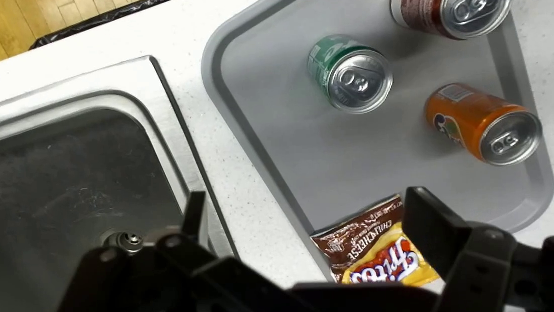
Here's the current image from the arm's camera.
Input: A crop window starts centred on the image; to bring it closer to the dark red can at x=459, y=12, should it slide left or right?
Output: right
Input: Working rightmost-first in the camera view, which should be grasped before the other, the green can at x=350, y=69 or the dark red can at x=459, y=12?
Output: the dark red can
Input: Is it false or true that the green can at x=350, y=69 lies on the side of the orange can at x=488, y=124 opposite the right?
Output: true
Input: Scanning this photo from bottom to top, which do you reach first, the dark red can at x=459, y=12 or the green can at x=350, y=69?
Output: the green can
